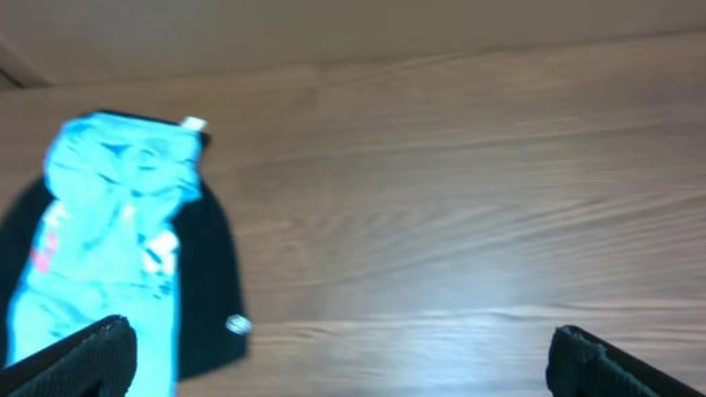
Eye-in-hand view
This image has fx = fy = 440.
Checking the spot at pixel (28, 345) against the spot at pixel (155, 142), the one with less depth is the spot at pixel (28, 345).
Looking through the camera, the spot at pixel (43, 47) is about 57.5 cm away.
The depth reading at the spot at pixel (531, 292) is 47.5 cm.
